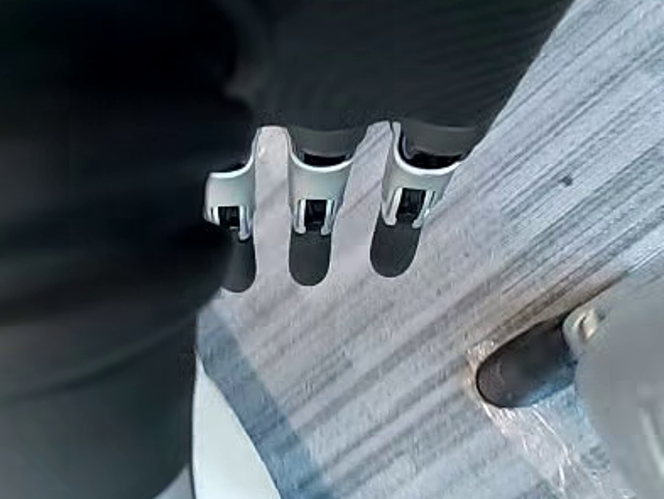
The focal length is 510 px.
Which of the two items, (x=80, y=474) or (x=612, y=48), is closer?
(x=80, y=474)

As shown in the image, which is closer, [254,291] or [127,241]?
[127,241]

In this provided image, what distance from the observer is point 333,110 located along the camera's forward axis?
9.0cm

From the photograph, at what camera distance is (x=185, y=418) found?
2.65 inches

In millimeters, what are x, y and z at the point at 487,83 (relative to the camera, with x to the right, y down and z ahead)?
(25, -27, 93)

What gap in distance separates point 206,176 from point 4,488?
44mm

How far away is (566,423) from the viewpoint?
1.739ft

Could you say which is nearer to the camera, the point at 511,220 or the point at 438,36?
the point at 438,36

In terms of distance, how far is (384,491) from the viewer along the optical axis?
1.829ft

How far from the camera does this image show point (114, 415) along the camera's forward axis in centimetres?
5.8

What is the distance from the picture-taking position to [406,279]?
1.977 feet

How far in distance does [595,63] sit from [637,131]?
85 millimetres

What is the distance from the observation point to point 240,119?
0.216ft

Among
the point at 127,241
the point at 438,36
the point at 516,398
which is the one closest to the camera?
the point at 127,241

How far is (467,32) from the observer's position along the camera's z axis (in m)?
0.078

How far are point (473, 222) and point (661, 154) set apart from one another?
18.2 centimetres

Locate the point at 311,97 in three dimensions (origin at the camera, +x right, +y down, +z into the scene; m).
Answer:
(-0.003, -0.023, 0.084)

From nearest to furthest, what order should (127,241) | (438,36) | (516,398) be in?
(127,241) < (438,36) < (516,398)

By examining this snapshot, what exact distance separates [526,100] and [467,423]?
14.05 inches

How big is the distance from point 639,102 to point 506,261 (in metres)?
0.201

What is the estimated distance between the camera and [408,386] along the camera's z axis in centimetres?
57.6

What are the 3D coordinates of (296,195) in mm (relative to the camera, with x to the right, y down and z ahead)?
(-11, -17, 168)
